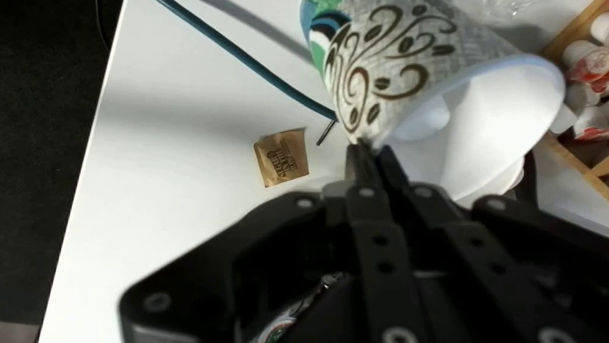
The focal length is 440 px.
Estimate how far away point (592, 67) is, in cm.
40.3
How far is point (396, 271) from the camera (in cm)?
8.8
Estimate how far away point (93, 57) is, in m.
1.258
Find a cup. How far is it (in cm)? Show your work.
Pixel: (587, 58)
Edges: (580, 81), (593, 44)
Span in pixels = sqrt((593 - 580)**2 + (81 - 44)**2) = 39 px
True span ~ 3.4 cm
Depth = focal length * true span / span in pixels = 440 * 3.4 / 39 = 38.4 cm
